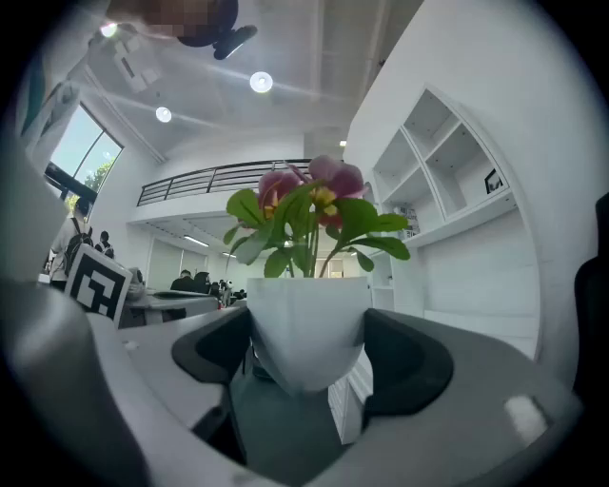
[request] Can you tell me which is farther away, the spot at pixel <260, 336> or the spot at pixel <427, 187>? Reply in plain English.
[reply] Of the spot at pixel <260, 336> and the spot at pixel <427, 187>, the more distant from the viewpoint is the spot at pixel <427, 187>.
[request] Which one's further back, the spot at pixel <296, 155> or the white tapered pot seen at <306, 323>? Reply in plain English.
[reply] Of the spot at pixel <296, 155> and the white tapered pot seen at <306, 323>, the one farther from the camera is the spot at pixel <296, 155>.
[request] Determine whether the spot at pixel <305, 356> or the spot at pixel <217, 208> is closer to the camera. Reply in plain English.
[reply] Of the spot at pixel <305, 356> and the spot at pixel <217, 208>, the one in front from the camera's view is the spot at pixel <305, 356>.
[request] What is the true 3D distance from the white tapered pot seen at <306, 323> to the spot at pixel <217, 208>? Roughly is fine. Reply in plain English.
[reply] The white tapered pot seen at <306, 323> and the spot at pixel <217, 208> sit about 2936 millimetres from each other.
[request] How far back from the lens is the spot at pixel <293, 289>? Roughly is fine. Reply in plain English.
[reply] Looking through the camera, the spot at pixel <293, 289> is about 65 millimetres away.
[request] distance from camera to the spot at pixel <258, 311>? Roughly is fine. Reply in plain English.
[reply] The camera sees the spot at pixel <258, 311> at a depth of 73 millimetres.
